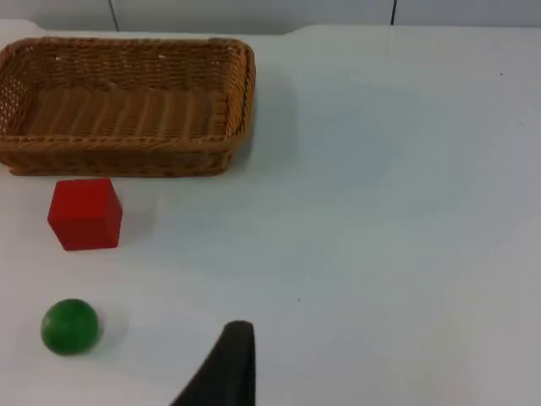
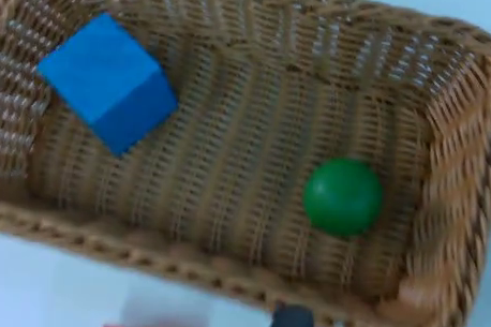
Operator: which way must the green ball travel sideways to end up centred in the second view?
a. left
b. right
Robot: a
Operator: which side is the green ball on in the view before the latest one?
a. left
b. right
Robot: a
